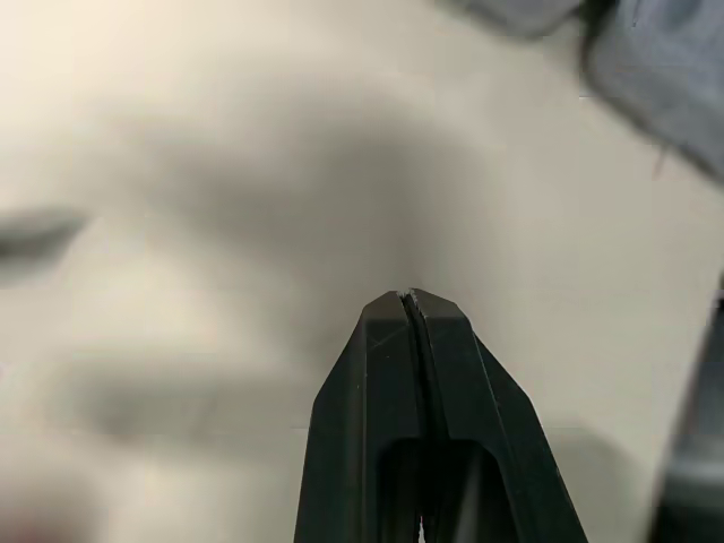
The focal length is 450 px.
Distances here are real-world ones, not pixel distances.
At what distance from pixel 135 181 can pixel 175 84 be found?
0.027 metres

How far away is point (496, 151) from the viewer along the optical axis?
0.123 m

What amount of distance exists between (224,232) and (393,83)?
0.061 m

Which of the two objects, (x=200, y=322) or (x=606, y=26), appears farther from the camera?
(x=606, y=26)

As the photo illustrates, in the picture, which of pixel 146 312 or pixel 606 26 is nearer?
pixel 146 312

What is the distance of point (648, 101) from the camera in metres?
0.121

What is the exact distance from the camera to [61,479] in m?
0.082

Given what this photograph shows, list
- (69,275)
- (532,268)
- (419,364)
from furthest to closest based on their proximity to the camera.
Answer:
(532,268), (69,275), (419,364)

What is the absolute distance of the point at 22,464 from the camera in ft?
0.267

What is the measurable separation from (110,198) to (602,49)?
0.130 metres

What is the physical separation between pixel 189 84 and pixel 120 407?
0.251ft

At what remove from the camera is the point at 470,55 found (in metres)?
0.128

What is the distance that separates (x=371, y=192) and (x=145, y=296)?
0.188 ft

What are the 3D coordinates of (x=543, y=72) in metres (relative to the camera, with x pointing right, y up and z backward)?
(0.053, 0.058, -0.130)

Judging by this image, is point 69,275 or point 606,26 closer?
point 69,275

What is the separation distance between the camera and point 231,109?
0.362 feet

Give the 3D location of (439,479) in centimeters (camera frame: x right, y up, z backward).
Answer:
(1.1, -2.9, -6.1)

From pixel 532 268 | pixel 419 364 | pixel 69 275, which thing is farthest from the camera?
pixel 532 268

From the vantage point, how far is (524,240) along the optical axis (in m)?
0.117

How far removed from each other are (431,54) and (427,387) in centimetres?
9.9

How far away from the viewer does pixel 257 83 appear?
0.114 meters

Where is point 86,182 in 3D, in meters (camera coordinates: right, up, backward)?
(-0.061, 0.019, -0.098)

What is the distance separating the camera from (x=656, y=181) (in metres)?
0.131
